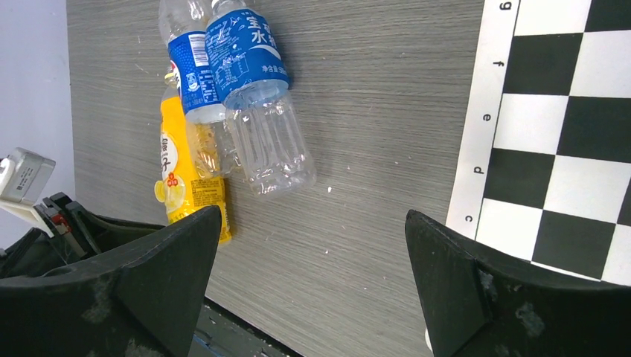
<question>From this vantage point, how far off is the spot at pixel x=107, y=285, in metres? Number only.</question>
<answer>0.071</answer>
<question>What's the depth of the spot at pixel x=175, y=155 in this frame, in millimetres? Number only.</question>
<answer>347</answer>
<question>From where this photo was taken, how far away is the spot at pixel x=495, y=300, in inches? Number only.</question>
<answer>2.9</answer>
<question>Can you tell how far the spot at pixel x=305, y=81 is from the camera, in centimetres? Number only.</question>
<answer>30.7</answer>
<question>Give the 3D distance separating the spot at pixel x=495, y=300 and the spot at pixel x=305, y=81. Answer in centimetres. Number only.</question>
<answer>26.8</answer>
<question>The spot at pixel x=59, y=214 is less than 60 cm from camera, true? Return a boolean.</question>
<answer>true</answer>
